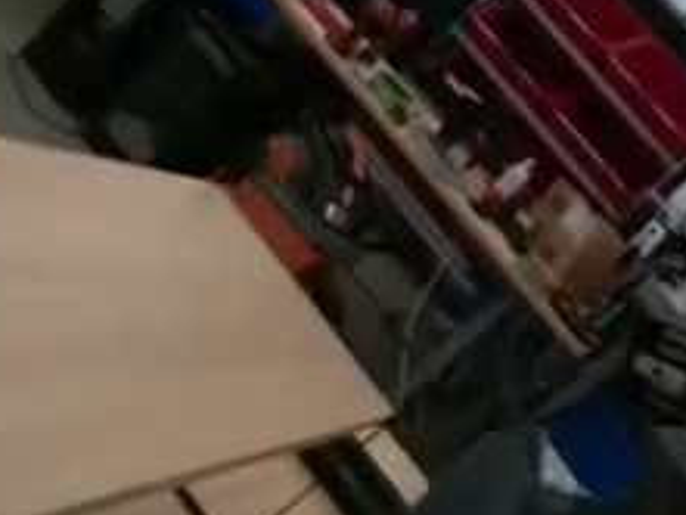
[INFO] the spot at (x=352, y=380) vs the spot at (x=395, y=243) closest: The spot at (x=352, y=380)
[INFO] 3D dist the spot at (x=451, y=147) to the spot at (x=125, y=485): 10.2 ft
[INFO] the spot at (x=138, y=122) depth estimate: 10.2 ft
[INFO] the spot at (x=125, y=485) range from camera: 1.3 ft
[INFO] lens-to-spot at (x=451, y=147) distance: 11.3 ft
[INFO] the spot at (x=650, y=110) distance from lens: 13.7 ft
